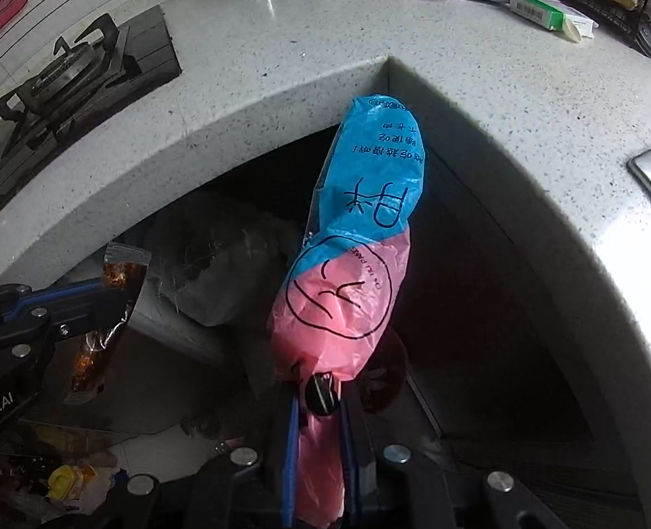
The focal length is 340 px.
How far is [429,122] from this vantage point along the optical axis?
210 mm

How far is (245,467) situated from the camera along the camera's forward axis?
0.07 m

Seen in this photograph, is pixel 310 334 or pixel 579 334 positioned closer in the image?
pixel 310 334

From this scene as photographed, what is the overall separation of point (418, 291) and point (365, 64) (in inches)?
12.78

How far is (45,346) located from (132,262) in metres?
0.07

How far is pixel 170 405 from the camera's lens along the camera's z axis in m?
0.71

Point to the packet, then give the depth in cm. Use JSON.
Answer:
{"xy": [93, 352], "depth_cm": 13.4}

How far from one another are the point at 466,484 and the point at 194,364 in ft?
1.97

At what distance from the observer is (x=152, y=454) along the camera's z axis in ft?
2.77

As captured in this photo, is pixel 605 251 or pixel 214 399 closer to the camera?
pixel 605 251

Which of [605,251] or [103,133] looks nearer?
[605,251]

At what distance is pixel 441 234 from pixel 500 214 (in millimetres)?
115

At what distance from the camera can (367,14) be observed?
26.3cm

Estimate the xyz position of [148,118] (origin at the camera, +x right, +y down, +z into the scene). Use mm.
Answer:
(-139, -121, 225)

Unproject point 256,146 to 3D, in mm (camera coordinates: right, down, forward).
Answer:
(-50, -88, 235)

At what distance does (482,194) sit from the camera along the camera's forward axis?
0.20 m

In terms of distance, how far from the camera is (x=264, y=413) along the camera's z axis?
94 mm

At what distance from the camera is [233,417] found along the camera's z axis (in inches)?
34.49
